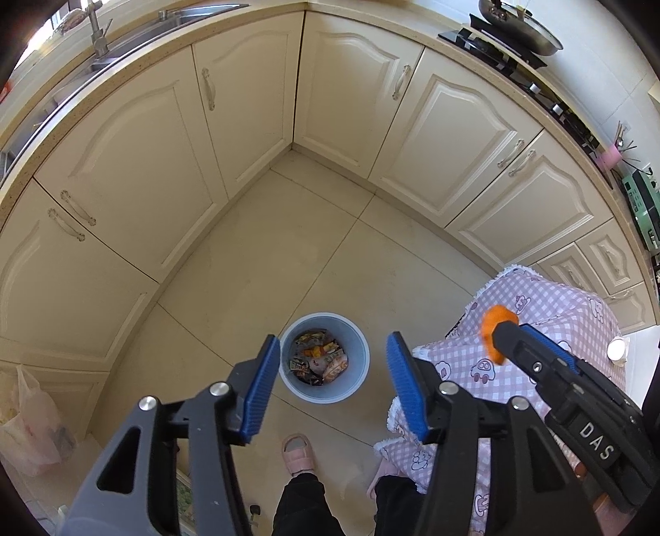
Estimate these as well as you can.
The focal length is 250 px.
Which one is deeper in the image, the spot at pixel (168, 175) or the spot at pixel (364, 105)?
Answer: The spot at pixel (364, 105)
Which one is deeper in the image, the spot at pixel (522, 335) or the spot at pixel (184, 127)?
Answer: The spot at pixel (184, 127)
Which one is deeper in the image, the spot at pixel (526, 392) or the spot at pixel (192, 296)?
Answer: The spot at pixel (192, 296)
Please give distance of the spot at pixel (168, 175) from the spot at pixel (526, 392).
Answer: Roughly 924 millimetres
